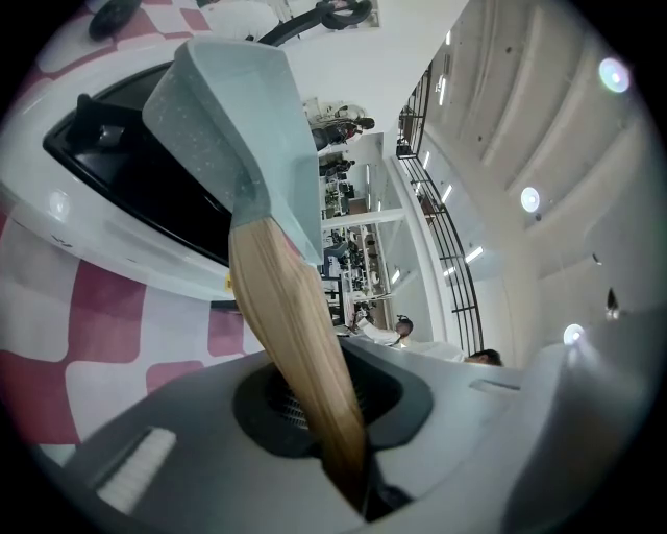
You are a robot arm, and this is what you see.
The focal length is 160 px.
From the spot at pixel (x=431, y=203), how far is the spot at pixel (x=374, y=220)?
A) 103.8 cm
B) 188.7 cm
B
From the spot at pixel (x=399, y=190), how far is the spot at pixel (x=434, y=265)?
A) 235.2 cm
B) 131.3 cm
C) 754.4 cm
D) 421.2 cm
A
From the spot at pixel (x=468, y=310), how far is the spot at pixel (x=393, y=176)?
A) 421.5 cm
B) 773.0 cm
A
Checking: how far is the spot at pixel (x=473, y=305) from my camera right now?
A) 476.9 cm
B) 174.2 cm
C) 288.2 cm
C
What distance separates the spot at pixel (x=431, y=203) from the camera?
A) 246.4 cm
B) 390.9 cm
B
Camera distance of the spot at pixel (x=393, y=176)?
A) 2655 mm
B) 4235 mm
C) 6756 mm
B
